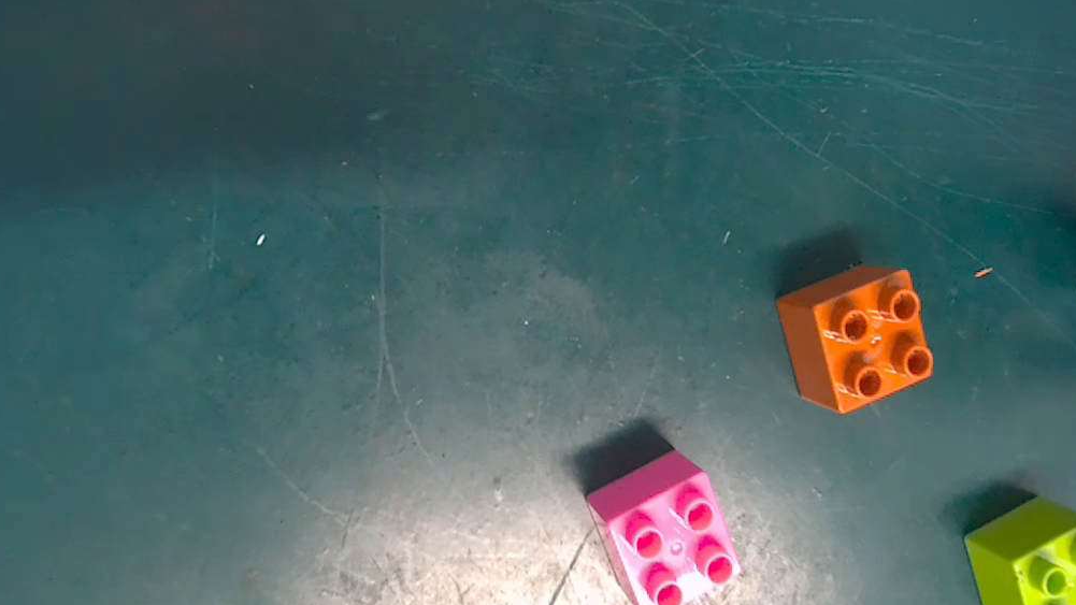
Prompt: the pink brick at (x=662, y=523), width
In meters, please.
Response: Best guess: 0.033 meters.

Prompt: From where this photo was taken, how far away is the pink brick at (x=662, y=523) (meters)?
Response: Close to 0.198 meters.

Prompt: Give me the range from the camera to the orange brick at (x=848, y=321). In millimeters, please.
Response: Estimated at 201 millimeters.

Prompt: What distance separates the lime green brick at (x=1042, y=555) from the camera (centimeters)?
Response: Its depth is about 22.3 centimeters.

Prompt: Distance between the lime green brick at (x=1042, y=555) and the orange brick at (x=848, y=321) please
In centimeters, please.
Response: Best guess: 10.2 centimeters.

